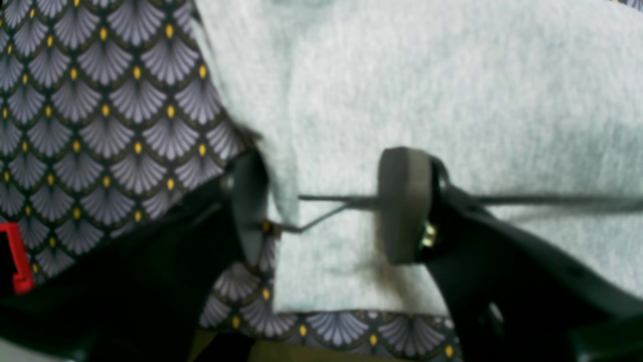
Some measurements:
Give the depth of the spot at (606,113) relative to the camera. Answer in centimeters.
10.9 centimeters

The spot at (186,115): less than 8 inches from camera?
Yes

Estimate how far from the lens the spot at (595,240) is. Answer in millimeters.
127 millimeters

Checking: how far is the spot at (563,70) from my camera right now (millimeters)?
111 millimeters

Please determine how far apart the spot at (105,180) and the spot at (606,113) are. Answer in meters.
0.249 meters

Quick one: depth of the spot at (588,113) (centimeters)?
11.0 centimeters

